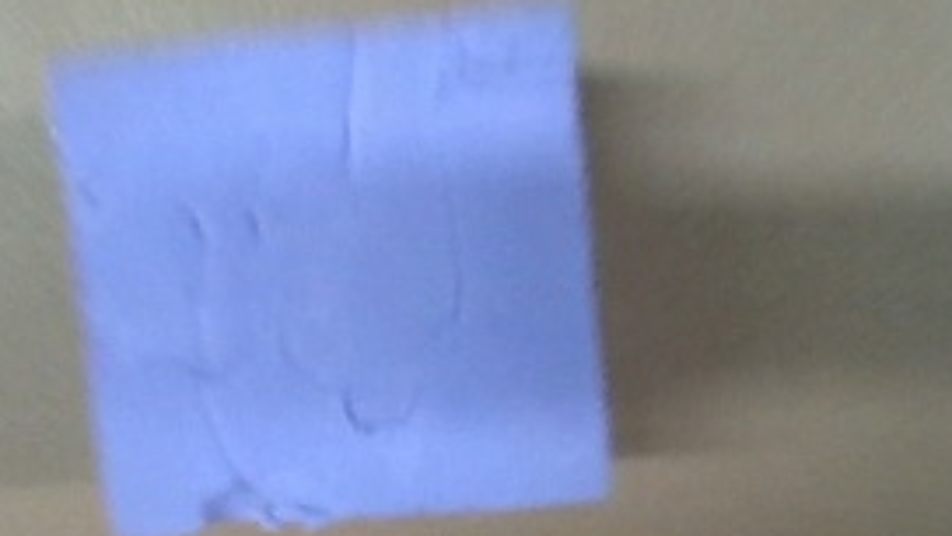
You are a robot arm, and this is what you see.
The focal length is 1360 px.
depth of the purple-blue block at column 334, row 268 16.0 centimeters
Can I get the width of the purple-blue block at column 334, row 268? 6.0 centimeters
